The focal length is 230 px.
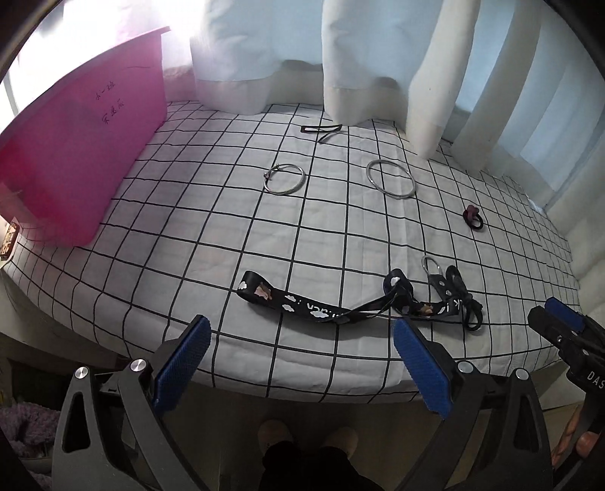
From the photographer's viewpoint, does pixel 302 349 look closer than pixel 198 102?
Yes

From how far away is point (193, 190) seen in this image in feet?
0.806

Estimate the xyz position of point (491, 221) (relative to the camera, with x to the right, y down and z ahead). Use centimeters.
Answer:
(30.5, -5.1, 28.1)

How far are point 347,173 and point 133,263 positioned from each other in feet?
0.887

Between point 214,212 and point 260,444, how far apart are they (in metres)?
0.867

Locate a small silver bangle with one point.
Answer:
(300, 177)

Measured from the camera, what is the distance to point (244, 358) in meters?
0.167

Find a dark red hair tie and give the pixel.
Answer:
[470, 213]

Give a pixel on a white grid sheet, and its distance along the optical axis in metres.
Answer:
[227, 227], 0.225 metres

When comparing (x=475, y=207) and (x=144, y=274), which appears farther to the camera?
(x=475, y=207)

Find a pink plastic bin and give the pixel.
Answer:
[76,151]

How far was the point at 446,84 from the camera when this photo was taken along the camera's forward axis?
0.685 ft

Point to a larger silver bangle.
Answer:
(393, 195)

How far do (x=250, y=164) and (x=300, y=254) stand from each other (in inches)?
5.53

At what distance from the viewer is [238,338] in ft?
0.570

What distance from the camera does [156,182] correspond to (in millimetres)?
248

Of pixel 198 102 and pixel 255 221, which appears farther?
pixel 198 102

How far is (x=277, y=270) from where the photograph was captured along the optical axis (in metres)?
0.208

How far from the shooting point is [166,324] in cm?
17.0

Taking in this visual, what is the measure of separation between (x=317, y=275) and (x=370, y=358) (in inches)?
3.46

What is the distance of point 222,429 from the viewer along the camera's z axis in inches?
26.39

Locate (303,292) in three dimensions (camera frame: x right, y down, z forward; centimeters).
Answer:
(0.1, 3.4, 20.0)
